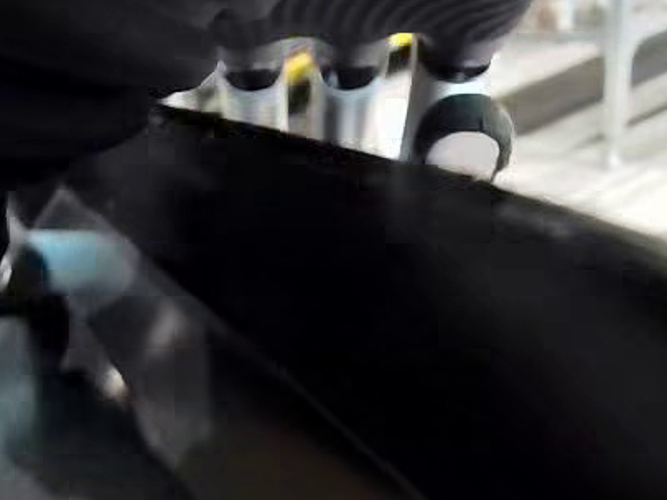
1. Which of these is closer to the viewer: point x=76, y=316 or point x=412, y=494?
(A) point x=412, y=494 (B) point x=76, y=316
A
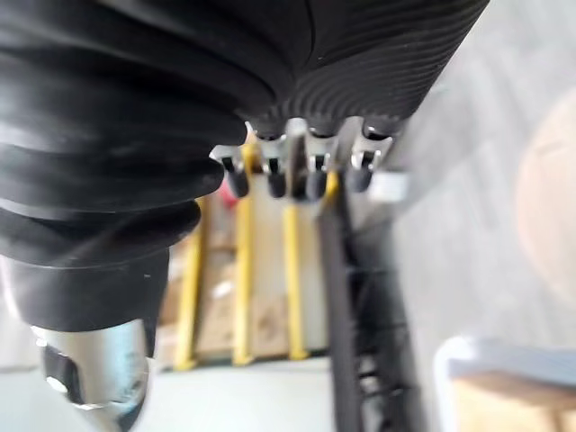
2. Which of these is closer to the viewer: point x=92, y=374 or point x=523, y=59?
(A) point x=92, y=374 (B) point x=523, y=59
A
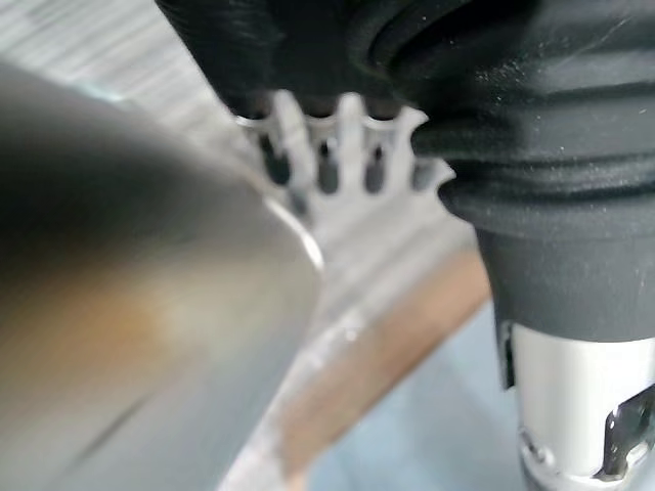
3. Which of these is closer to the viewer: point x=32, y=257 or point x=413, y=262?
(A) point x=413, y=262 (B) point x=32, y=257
B
